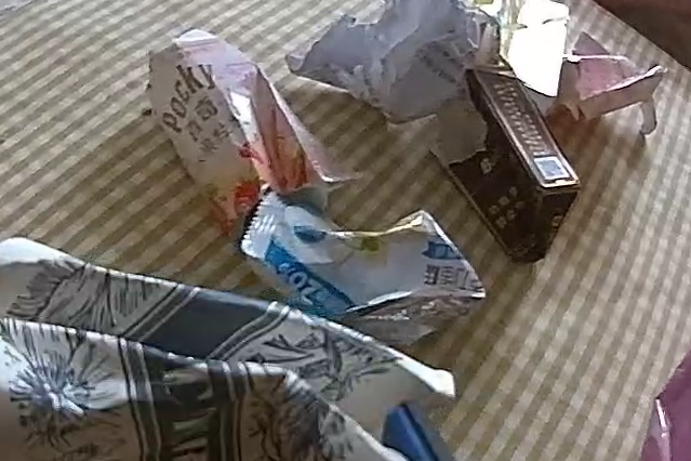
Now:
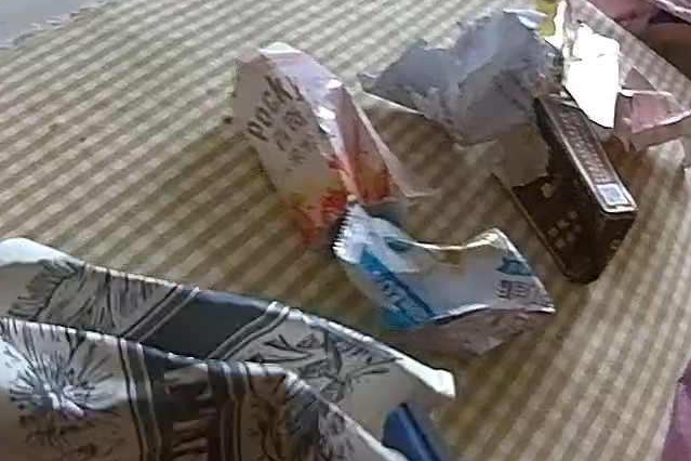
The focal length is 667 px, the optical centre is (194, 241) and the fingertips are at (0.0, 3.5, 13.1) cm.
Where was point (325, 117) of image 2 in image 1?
[238, 104]
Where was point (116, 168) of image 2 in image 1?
[33, 169]
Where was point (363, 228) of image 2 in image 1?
[273, 219]
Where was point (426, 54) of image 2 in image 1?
[350, 31]
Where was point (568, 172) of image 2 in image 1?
[504, 146]
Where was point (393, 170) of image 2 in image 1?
[311, 155]
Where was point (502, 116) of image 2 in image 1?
[431, 91]
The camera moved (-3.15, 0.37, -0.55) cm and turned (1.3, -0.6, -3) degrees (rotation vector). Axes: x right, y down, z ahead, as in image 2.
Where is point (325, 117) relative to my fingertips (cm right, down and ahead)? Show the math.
Match in image 1: (238, 104)
Lens distortion: small
Corrected for the turn = (238, 104) rotated by (-1.3, 0.6, 3) degrees = (252, 122)
Shift in x = 252 - 325 = -73 px
Pixels from centre = 252 - 194 = 58 px
Depth = (focal length · move right - pixels from centre · move ahead) / shift = (667 · (-3.15) - 58 · (-0.55)) / (-73) = (-2101.05 - (-31.9)) / (-73) = -2069.15 / (-73) = 28.3 cm
Right of the camera ≈ 5.7 cm
Down from the camera ≈ -5.4 cm
Offset = (right, down, depth) - fingertips = (5.7, -5.4, 28.3) - (0.0, 3.5, 13.1) = (5.7, -8.9, 15.2) cm
Would the fingertips close on that exact spot? no
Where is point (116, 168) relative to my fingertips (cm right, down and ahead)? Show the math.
Match in image 1: (33, 169)
Lens distortion: small
Corrected for the turn = (33, 169) rotated by (-1.3, 0.6, 3) degrees = (44, 176)
Shift in x = 44 - 116 = -72 px
Pixels from centre = 44 - 194 = -150 px
Depth = (focal length · move right - pixels from centre · move ahead) / shift = (667 · (-3.15) - (-150) · (-0.55)) / (-72) = (-2101.05 - 82.5) / (-72) = -2183.55 / (-72) = 30.3 cm
Right of the camera = (x - centre x) · depth / focal length = (116 - 194) · 30.3 / 667 = -3.5 cm
Down from the camera = (y - centre y) · depth / focal length = (168 - 241) · 30.3 / 667 = -3.3 cm
Offset = (right, down, depth) - fingertips = (-3.5, -3.3, 30.3) - (0.0, 3.5, 13.1) = (-3.5, -6.8, 17.2) cm
Would the fingertips close on that exact spot? no
